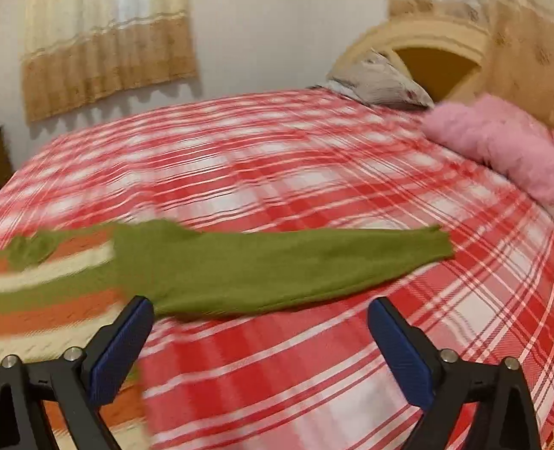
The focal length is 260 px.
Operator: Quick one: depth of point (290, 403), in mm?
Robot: about 164 mm
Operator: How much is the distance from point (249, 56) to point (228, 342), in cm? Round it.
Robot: about 224 cm
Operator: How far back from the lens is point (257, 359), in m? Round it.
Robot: about 0.19 m
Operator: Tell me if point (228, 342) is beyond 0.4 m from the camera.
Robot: nope
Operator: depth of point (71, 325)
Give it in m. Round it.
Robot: about 0.19 m
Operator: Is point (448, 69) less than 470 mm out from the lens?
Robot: nope
